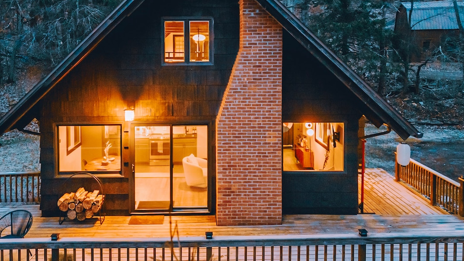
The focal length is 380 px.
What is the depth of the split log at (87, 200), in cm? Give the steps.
Opposite edges: (88, 192), (87, 209)
Real size ≈ 34.5 cm
Apparent size = √((88 - 87)² + (209 - 192)²) = 17 px
Depth = focal length · real size / apparent size = 380 · 34.5 / 17 = 771.2 cm
